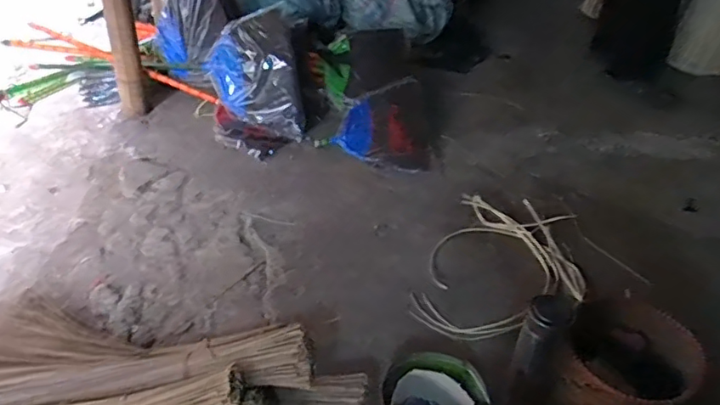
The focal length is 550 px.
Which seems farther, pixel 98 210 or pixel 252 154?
pixel 252 154

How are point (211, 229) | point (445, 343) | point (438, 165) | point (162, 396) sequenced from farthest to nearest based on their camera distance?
1. point (438, 165)
2. point (211, 229)
3. point (445, 343)
4. point (162, 396)

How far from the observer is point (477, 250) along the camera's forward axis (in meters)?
1.21

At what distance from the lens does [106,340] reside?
0.96 m

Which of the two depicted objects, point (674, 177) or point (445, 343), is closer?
point (445, 343)

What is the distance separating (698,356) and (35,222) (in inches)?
73.74

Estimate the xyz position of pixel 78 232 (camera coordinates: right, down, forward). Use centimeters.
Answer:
(-69.9, 7.4, 135.4)

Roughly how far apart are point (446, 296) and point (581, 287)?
11.71 inches

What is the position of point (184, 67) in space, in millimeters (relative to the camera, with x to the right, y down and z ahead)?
(-552, -425, 1740)

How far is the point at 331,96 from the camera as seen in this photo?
173.2 cm

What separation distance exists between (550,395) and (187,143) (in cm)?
118.1

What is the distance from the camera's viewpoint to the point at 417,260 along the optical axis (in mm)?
1169

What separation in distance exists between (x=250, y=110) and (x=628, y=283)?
1091 mm

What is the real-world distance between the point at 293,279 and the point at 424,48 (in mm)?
1300

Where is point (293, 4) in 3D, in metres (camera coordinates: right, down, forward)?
(-0.243, -0.724, 2.039)

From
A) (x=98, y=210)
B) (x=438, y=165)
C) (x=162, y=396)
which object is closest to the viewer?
(x=162, y=396)

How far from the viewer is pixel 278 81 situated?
1630mm

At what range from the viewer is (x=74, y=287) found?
117.6 cm

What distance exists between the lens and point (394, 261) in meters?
1.16

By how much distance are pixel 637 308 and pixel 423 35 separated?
4.711 feet

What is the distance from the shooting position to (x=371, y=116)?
1588 mm

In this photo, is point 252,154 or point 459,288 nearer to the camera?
point 459,288

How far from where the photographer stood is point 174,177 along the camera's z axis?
1.45 metres
